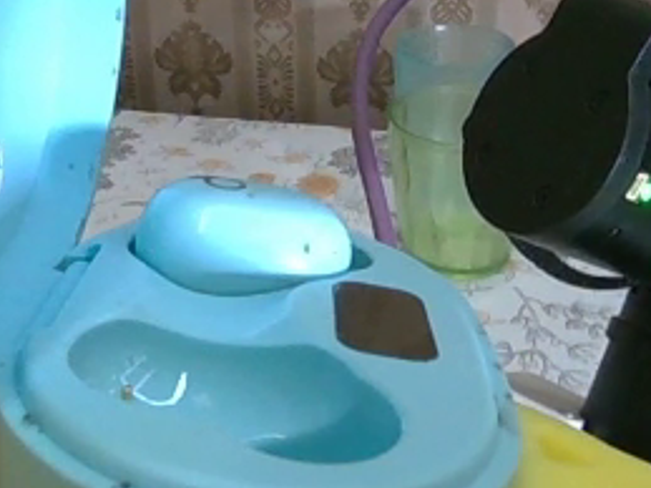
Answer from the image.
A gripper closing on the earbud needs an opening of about 1.0cm.
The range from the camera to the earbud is 8.9cm.
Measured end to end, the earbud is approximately 2.0cm.
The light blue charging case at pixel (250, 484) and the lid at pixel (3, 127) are 4.1cm apart.
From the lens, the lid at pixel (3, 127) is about 8.5cm away.
